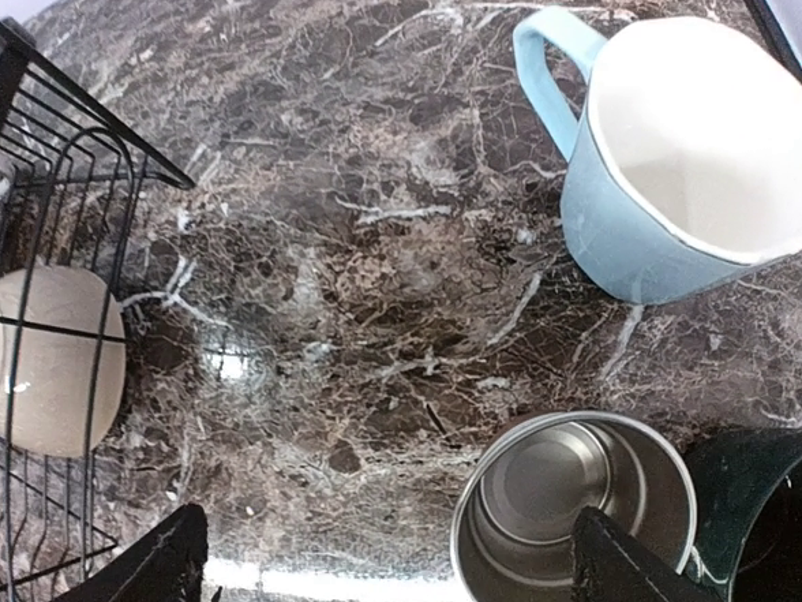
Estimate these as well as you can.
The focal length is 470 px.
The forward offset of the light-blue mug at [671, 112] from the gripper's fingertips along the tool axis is 9.9cm.
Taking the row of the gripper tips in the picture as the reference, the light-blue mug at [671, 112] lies above it.
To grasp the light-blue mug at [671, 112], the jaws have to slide right.
